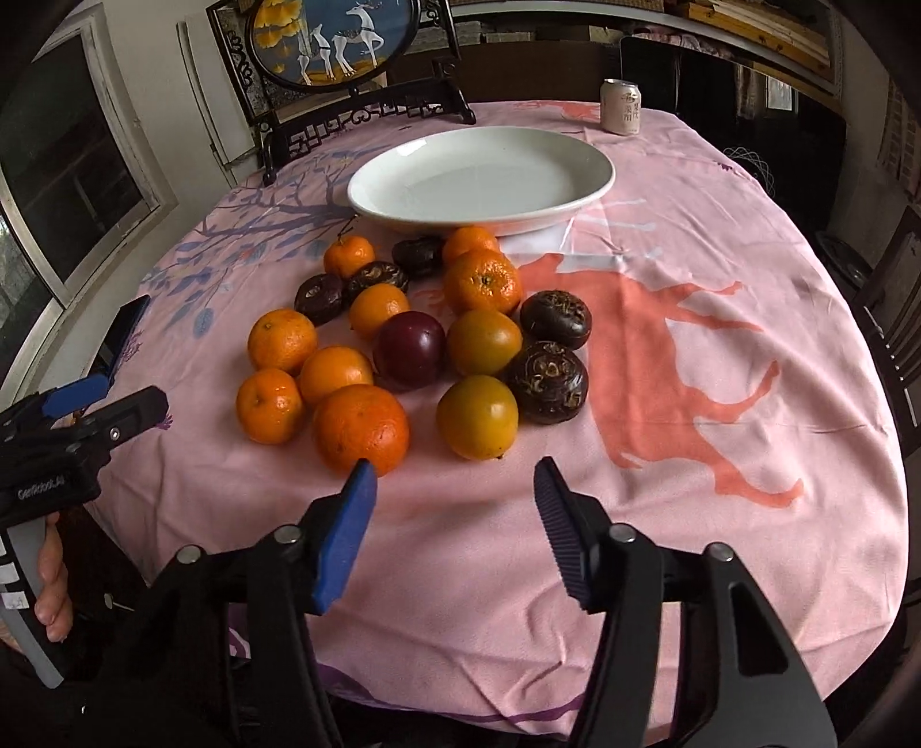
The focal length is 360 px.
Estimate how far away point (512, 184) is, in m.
0.31
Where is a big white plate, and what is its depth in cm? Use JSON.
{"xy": [480, 175], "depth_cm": 33.2}
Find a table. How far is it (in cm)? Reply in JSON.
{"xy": [748, 276], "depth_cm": 20.0}
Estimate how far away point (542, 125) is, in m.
0.45
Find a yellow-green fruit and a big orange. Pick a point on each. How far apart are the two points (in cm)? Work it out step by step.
Yellow-green fruit: at (477, 416), depth ≈ 14.5 cm
Big orange: at (360, 427), depth ≈ 14.3 cm
Offset in the image plane ≈ 4.9 cm
Depth offset = 14.5 - 14.3 = 0.2 cm
Total distance = √(offset in the image plane² + depth offset²) = √(4.9² + 0.2²) = 4.9 cm
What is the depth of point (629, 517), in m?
0.13
